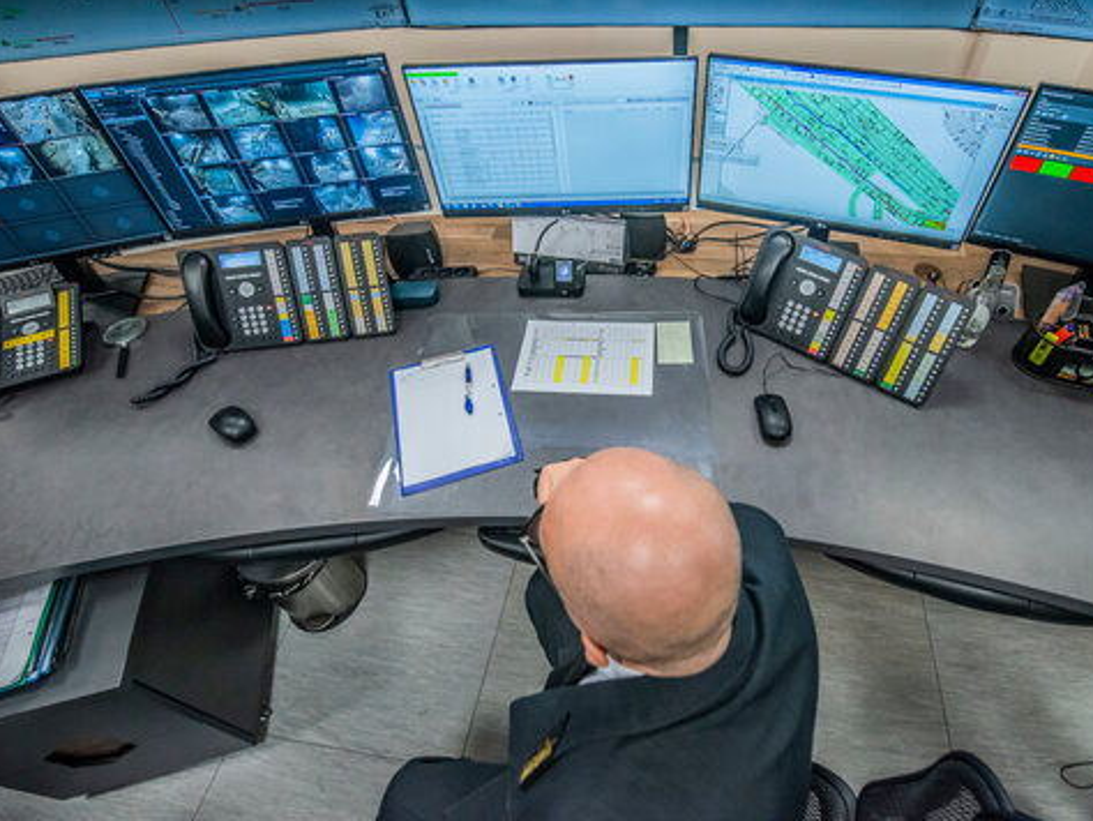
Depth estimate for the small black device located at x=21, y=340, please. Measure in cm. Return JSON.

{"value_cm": 123.0}

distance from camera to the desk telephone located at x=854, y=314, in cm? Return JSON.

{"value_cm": 119.8}

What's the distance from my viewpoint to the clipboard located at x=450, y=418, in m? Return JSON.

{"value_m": 1.168}

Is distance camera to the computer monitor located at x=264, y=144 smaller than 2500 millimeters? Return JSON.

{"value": true}

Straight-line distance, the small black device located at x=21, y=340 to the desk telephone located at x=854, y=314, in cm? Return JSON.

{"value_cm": 142.7}

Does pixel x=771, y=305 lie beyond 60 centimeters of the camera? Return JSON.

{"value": true}

